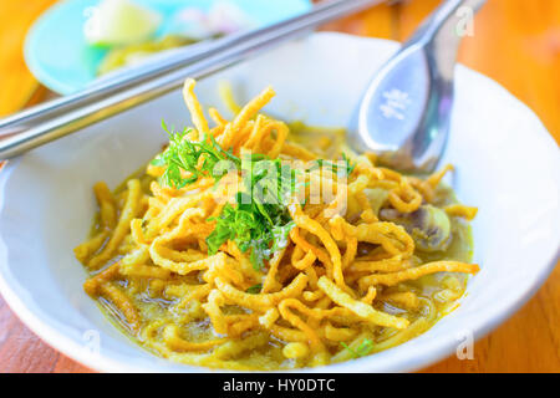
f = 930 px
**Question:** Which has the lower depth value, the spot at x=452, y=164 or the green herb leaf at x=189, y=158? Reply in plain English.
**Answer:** The green herb leaf at x=189, y=158 is nearer the lens.

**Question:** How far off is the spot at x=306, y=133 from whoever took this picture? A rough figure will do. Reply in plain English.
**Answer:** It's roughly 36 centimetres from the lens.

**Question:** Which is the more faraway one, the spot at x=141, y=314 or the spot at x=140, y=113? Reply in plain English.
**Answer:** Farther: the spot at x=140, y=113

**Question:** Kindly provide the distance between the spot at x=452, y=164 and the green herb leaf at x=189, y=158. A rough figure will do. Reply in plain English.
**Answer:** My estimate is 10 centimetres.

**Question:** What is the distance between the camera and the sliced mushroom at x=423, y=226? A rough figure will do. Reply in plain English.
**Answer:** It's 30 centimetres away.

